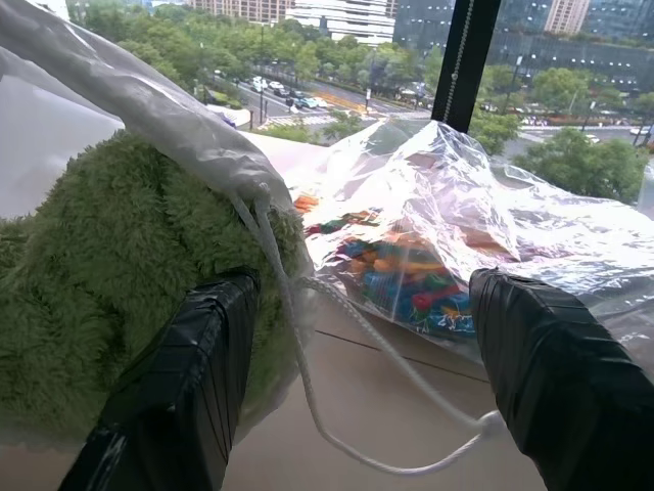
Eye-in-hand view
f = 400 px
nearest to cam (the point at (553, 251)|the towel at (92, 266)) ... The towel at (92, 266).
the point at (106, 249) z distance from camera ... 0.108 meters.
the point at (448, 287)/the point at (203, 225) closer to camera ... The point at (203, 225).
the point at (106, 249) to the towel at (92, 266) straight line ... 0.006 meters.
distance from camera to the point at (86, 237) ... 0.106 meters.
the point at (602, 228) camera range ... 0.277 meters.
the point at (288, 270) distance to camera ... 0.111 meters.
